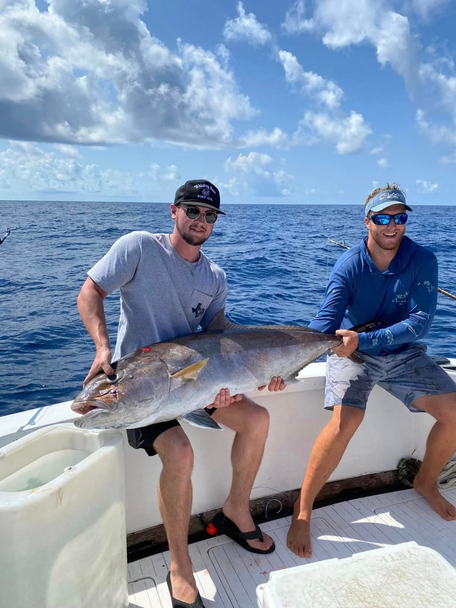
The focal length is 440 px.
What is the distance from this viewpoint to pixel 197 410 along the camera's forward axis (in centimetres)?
201

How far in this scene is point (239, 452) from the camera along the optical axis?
2.28 meters

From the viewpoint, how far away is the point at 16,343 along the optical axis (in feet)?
21.3

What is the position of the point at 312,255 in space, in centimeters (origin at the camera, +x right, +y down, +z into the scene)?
(267, -152, 1399)

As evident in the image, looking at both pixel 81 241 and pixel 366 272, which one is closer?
pixel 366 272

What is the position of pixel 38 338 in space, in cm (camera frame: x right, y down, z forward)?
(-288, 52, 671)

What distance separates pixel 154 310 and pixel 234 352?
0.48 meters

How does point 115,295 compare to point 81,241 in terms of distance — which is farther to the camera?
point 81,241

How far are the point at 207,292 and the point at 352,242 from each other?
13.2 metres

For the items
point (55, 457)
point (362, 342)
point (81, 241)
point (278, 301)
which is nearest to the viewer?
point (55, 457)

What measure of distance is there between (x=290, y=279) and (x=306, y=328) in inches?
330

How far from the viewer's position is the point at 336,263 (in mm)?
2871

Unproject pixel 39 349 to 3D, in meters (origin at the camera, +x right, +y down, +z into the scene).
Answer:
(-2.68, 0.65, 6.30)

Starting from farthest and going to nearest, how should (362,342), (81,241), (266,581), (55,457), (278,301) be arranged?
1. (81,241)
2. (278,301)
3. (362,342)
4. (266,581)
5. (55,457)

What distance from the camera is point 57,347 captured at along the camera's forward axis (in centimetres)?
640

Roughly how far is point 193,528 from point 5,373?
13.2 ft

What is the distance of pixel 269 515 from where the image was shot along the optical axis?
2.64 m

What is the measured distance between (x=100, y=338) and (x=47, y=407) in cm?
51

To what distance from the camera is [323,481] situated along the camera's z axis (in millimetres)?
2439

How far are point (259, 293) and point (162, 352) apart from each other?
7.39m

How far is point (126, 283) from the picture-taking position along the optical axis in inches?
89.7

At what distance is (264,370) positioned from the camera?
7.42 feet
